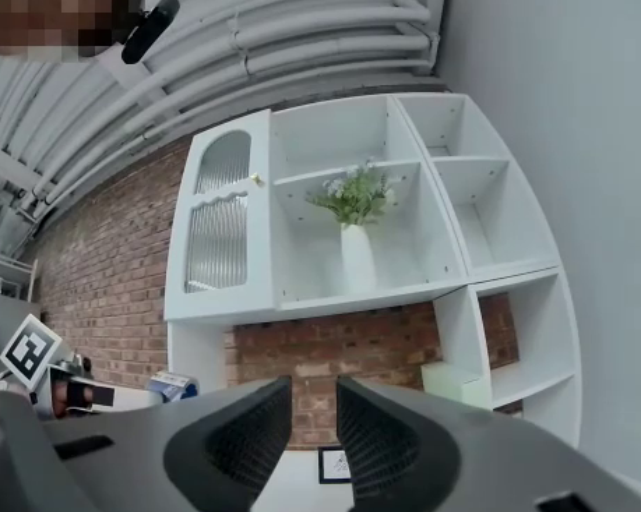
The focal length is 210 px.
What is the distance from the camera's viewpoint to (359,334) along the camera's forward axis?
69.1 centimetres

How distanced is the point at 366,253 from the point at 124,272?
1.341 m

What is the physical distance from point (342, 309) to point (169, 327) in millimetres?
456

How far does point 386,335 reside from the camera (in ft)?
2.225

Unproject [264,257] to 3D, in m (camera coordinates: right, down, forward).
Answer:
(-0.123, 0.002, 0.453)

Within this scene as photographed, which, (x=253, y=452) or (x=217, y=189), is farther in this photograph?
(x=217, y=189)

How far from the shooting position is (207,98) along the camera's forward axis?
1.149 meters

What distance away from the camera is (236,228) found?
0.502 m

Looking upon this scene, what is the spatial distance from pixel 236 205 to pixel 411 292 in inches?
18.54

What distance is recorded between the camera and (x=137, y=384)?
716mm

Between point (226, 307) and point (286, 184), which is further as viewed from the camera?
point (286, 184)

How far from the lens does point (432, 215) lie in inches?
20.18

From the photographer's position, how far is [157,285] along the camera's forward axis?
883mm

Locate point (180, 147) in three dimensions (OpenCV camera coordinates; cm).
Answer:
(-99.8, -81.0, 127.0)

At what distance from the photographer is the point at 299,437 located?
585 mm

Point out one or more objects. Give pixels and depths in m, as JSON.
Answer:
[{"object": "plant", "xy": [354, 205], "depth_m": 0.503}]

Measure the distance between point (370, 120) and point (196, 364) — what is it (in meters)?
1.012

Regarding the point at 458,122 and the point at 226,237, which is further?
the point at 458,122
